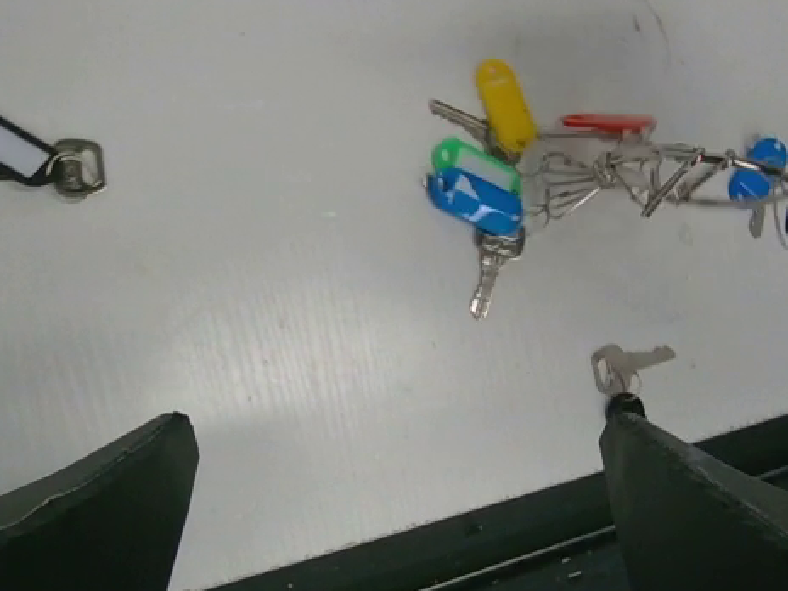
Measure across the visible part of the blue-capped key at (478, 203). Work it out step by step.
Actual span ~ 5.0 cm
Edges: (427, 180), (520, 222)
Span in the image = sqrt((520 - 427)**2 + (222 - 180)**2) = 102 px
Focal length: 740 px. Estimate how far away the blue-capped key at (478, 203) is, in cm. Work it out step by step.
Depth = focal length * actual span / span in the image = 740 * 5.0 / 102 = 36.3 cm
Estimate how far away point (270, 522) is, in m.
0.32
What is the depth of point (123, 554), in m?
0.11
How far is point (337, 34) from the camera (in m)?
0.35
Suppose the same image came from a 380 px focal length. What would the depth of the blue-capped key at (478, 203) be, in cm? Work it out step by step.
Depth = focal length * actual span / span in the image = 380 * 5.0 / 102 = 18.6 cm
